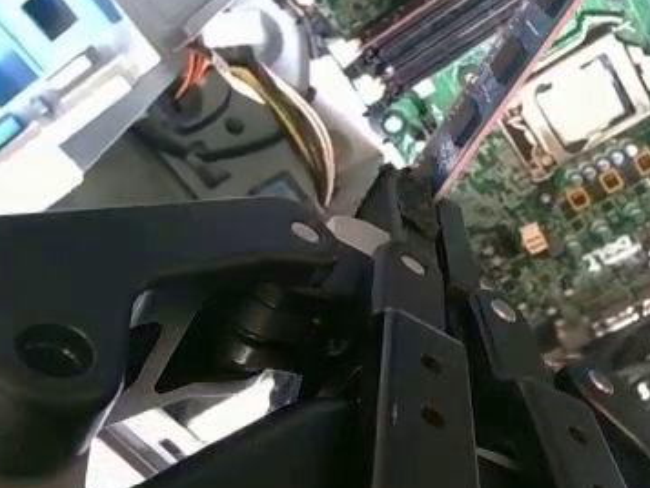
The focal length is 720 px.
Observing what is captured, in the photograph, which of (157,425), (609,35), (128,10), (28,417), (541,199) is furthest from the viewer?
(541,199)

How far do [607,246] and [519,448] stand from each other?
0.313 metres

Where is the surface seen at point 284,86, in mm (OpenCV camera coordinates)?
(-19, -77, 355)

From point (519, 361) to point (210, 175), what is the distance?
0.981 feet

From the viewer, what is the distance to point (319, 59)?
34.3cm

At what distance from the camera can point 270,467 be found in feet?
0.243

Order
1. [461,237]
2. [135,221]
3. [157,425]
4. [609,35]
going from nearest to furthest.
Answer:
[135,221] < [461,237] < [157,425] < [609,35]

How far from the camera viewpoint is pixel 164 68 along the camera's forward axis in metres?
0.299

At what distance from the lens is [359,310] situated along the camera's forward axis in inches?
4.31

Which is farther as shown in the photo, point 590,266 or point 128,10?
point 590,266

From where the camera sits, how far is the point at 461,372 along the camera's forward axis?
0.092 meters

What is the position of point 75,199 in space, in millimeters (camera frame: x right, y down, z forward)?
(-99, -18, 296)

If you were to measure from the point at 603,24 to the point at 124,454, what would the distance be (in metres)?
0.269

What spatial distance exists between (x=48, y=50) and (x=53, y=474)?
0.147 m

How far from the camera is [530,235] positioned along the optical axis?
1.220ft

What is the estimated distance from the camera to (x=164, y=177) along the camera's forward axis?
385mm

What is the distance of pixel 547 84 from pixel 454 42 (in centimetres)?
4.8

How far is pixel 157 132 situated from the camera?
1.235 feet

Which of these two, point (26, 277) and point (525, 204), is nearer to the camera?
point (26, 277)

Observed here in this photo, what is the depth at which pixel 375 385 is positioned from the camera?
83 millimetres

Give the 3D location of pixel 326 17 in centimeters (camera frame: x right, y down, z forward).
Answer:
(0.1, -10.3, 33.1)

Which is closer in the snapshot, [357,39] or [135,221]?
[135,221]
